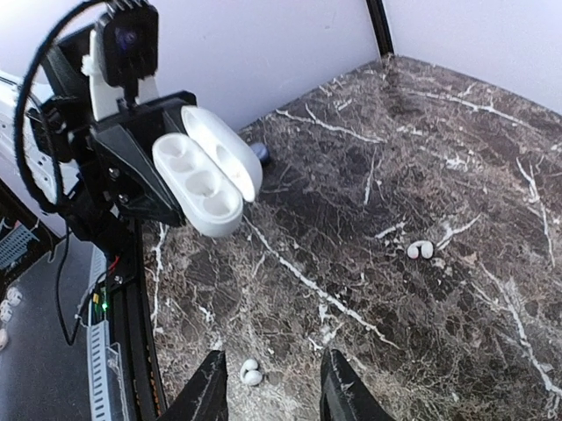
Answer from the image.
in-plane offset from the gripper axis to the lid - 0.03m left, 0.06m up
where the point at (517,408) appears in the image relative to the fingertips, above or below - below
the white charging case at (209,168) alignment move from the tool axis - 0.03m left, 0.04m up
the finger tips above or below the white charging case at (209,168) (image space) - below
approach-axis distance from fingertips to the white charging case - 0.08m
